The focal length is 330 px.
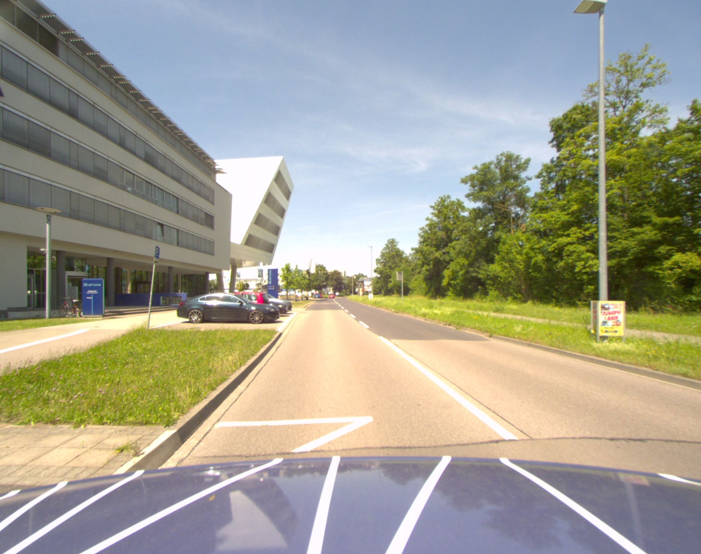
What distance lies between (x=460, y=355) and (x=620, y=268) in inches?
740

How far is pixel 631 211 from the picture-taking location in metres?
21.0

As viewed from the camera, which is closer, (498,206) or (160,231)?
(160,231)

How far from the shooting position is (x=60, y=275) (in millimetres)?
20359

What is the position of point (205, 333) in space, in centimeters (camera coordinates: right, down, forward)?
(-521, 202, 1136)

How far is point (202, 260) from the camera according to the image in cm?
3777

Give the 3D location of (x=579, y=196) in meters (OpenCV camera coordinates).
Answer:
(16.11, -5.60, 24.26)

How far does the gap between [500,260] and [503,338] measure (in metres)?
30.8

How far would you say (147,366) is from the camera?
6.36 meters

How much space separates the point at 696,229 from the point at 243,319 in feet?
72.3

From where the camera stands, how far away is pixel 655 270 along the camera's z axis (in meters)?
18.1

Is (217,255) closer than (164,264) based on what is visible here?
No

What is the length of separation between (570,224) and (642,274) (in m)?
8.62

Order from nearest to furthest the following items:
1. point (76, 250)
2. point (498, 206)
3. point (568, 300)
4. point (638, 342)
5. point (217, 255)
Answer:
1. point (638, 342)
2. point (76, 250)
3. point (568, 300)
4. point (498, 206)
5. point (217, 255)

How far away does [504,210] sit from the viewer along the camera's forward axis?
3885 cm

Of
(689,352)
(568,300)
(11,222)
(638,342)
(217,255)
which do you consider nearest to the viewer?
(689,352)

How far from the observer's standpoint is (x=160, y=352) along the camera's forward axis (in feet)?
25.0

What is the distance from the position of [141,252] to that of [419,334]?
25414mm

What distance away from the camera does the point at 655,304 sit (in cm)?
1831

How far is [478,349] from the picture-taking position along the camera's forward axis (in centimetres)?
896

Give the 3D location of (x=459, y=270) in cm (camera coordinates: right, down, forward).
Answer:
(1447, -70, 4486)

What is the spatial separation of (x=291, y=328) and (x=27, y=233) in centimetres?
1646

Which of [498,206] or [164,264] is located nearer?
[164,264]
